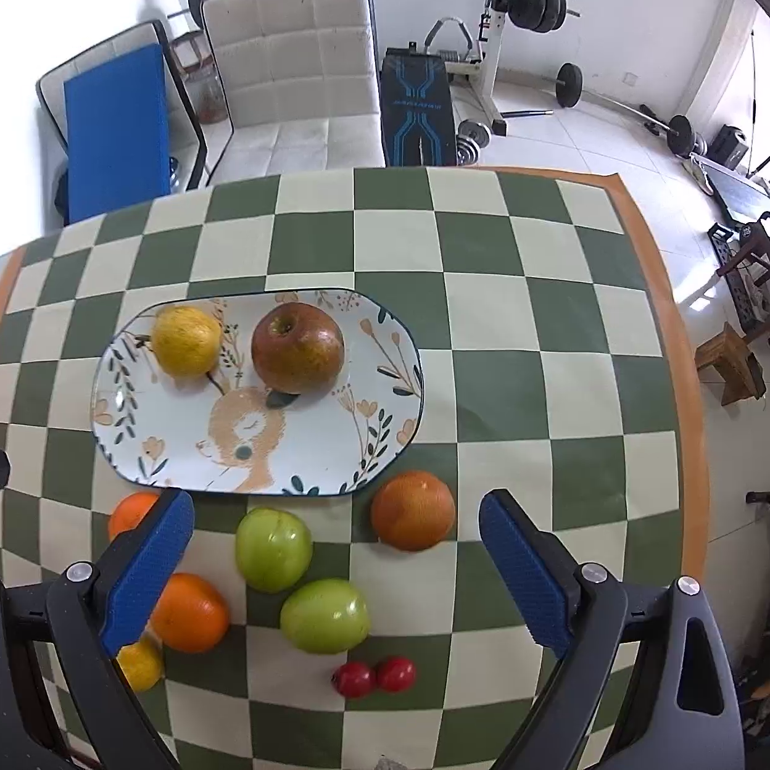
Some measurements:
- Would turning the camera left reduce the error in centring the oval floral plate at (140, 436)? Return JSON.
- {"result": "yes"}
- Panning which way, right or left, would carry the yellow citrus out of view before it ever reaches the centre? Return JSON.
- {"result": "right"}
